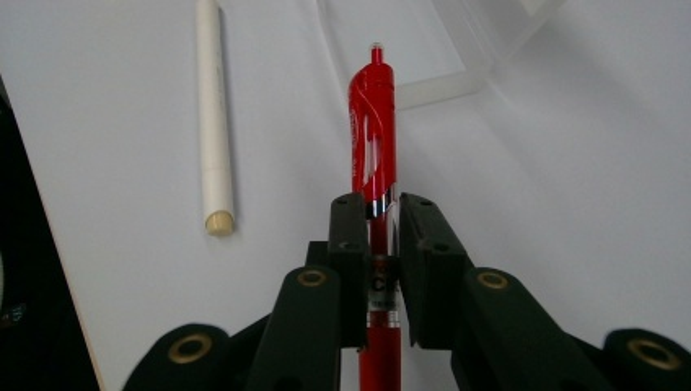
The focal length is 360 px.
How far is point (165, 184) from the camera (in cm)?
16.8
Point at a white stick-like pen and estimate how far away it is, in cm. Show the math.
Position in the image: (217, 191)
Endpoints: (199, 118), (225, 117)
Span in the image = √((225 − 199)² + (118 − 117)²) = 26 px
True span ≈ 1.2 cm
Distance from the camera = focal length × true span ÷ span in the image = 360 × 1.2 ÷ 26 = 16.6 cm
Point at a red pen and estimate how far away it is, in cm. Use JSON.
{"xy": [372, 118], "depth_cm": 9.1}
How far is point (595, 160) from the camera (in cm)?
16.6
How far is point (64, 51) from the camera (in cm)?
20.3
